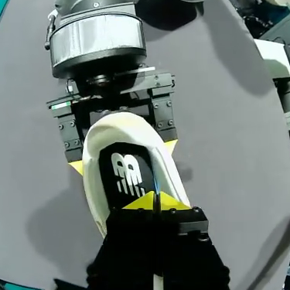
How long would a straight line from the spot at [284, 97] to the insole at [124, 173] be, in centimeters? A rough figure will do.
It comes to 74 cm.

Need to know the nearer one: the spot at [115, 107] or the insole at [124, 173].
The insole at [124, 173] is closest.

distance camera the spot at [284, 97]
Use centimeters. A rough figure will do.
Around 50 cm.

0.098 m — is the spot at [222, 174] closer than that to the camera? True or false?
False

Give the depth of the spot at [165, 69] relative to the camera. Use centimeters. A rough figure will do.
Around 23 cm.

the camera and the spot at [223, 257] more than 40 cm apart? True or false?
False

